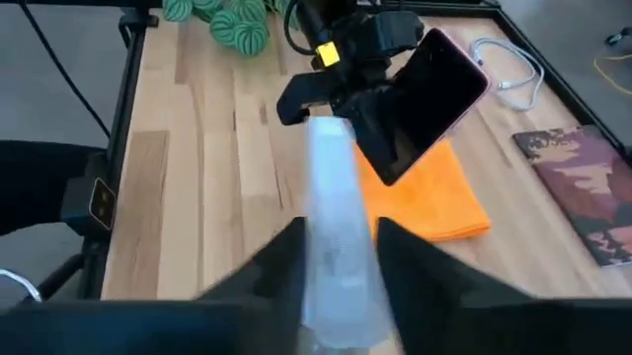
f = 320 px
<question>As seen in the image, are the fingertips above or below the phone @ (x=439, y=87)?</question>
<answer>below</answer>
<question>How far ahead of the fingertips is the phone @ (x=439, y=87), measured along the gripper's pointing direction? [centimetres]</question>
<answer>19.3 centimetres</answer>
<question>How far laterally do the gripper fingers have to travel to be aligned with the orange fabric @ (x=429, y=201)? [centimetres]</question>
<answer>right: 13.9 centimetres</answer>
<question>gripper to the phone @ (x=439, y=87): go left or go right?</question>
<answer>right</answer>
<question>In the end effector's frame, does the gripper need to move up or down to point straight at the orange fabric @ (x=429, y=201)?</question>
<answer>down</answer>
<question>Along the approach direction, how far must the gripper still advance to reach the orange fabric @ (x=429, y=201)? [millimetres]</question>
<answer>286 millimetres</answer>
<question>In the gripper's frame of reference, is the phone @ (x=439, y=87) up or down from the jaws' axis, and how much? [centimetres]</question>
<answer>up: 3.3 centimetres</answer>
